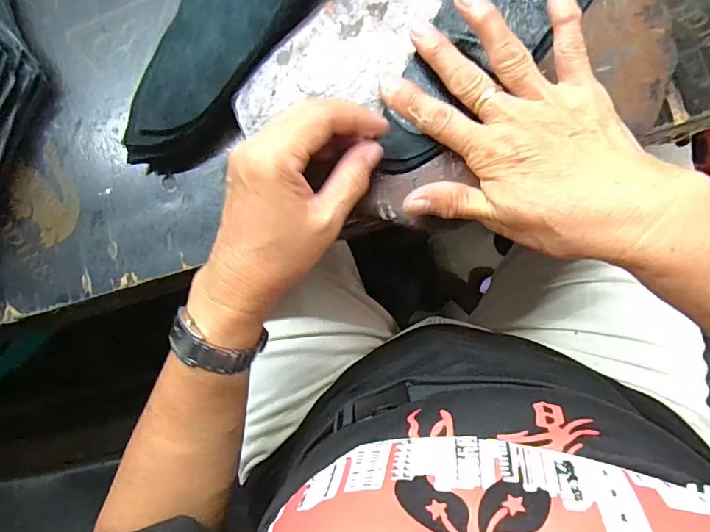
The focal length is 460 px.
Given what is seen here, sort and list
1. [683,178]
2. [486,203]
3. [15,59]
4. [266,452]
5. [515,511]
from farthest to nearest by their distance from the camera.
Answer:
1. [266,452]
2. [15,59]
3. [486,203]
4. [683,178]
5. [515,511]

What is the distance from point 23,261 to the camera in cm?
32.9

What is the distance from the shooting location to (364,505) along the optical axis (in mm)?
204

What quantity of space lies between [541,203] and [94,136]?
308 mm

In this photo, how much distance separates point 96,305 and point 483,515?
106.5cm

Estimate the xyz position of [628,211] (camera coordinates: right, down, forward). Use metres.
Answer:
(0.132, -0.026, 0.238)

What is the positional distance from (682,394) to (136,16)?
0.525 m

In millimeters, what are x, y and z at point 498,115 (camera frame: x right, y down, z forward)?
(81, -86, 275)

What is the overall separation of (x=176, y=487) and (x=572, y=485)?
223 mm

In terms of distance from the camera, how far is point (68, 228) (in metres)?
0.333

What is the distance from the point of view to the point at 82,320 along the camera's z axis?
0.977 m

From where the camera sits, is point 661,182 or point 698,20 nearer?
point 661,182

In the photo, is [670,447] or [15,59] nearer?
[670,447]

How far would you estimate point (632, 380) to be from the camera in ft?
1.319

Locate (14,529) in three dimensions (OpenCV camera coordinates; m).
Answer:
(-0.438, 0.337, 0.556)

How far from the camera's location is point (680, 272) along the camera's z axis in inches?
9.16

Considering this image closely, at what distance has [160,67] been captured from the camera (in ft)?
0.981

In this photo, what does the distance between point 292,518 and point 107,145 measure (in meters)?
0.283

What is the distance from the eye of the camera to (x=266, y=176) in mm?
240

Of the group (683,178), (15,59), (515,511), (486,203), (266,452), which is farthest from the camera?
(266,452)

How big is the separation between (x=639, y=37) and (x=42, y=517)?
0.811 m

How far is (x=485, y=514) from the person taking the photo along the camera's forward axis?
19.8 cm
